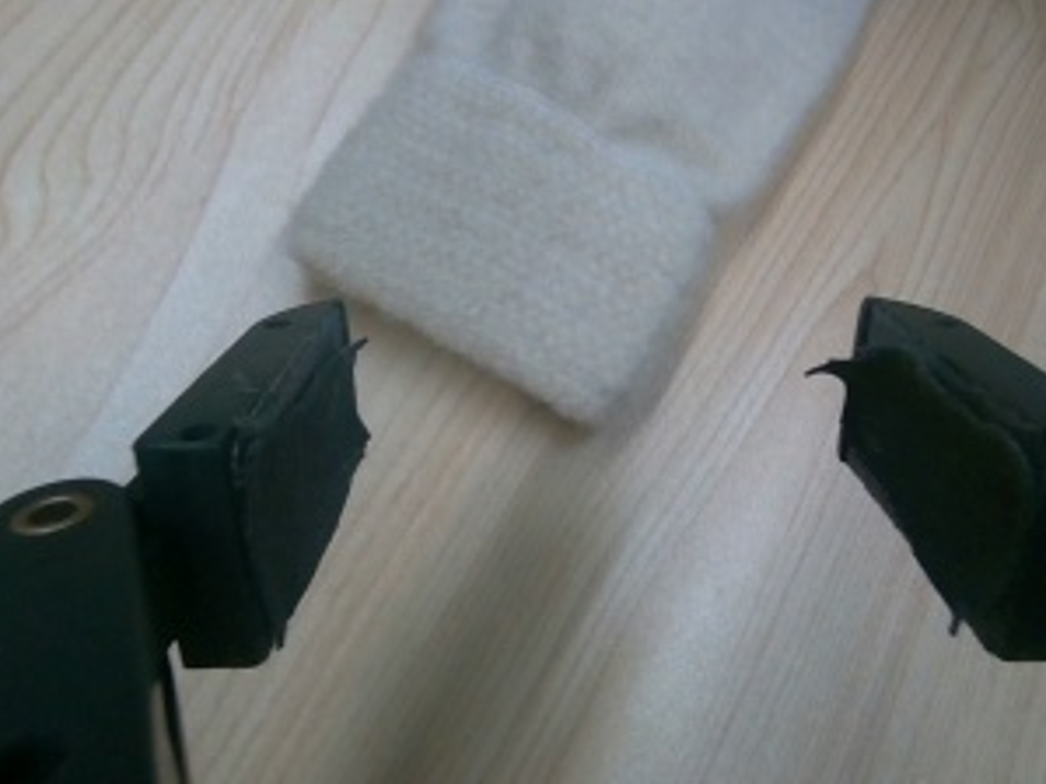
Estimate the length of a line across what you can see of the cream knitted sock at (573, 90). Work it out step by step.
Real size ≈ 7.8 cm
Endpoints: (440, 12), (750, 195)
Size in pixels = √((750 − 440)² + (195 − 12)²) = 360 px
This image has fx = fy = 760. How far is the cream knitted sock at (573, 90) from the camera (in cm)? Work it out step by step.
Distance = focal length × real size / size in pixels = 760 × 7.8 / 360 = 16.5 cm
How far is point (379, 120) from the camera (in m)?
0.150
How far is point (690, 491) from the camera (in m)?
0.152
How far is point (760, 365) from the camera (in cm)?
16.3
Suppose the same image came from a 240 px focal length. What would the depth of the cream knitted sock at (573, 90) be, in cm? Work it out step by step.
Distance = focal length × real size / size in pixels = 240 × 7.8 / 360 = 5.2 cm
